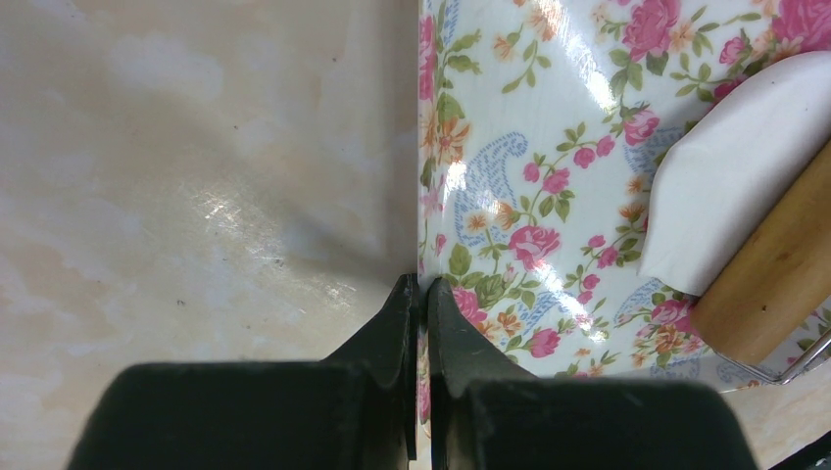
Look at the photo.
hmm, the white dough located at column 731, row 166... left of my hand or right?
Right.
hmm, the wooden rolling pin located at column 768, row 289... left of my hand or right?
Right.
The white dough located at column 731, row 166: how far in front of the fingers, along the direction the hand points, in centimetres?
3.2 cm.
